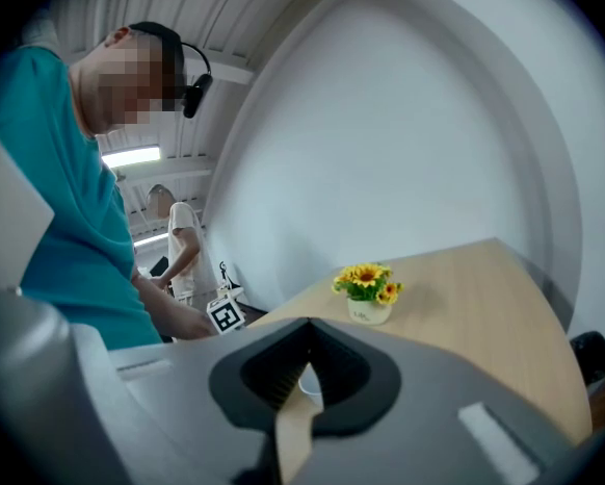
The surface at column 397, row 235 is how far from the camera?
It's roughly 30.9 inches from the lens.
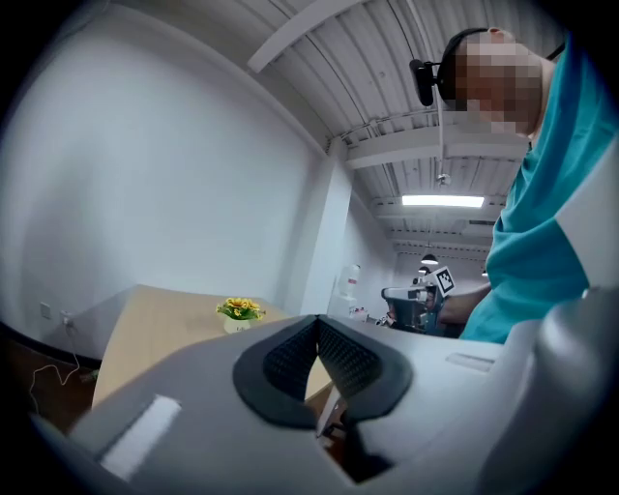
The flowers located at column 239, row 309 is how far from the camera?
It's roughly 22.7 inches from the lens.
